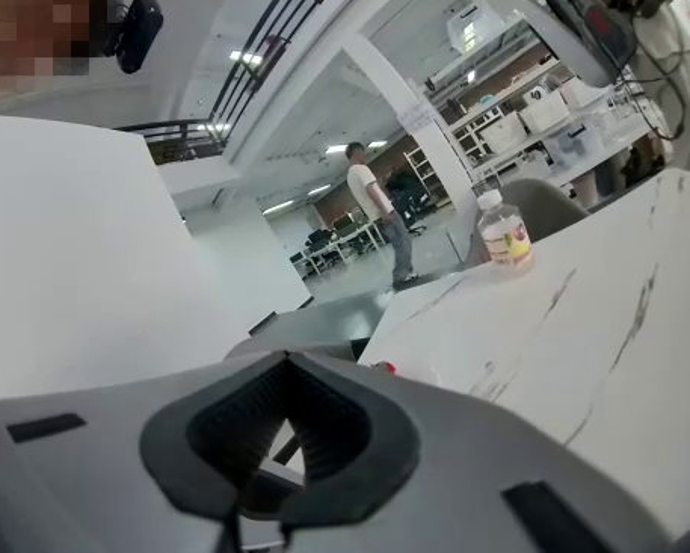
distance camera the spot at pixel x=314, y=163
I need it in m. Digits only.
4.741
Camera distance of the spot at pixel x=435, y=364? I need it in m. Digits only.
0.309
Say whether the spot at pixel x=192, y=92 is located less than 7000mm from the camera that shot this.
Yes
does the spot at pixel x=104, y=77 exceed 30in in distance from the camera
Yes
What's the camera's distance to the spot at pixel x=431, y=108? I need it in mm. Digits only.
1592
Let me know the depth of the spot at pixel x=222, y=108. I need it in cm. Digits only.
281.4
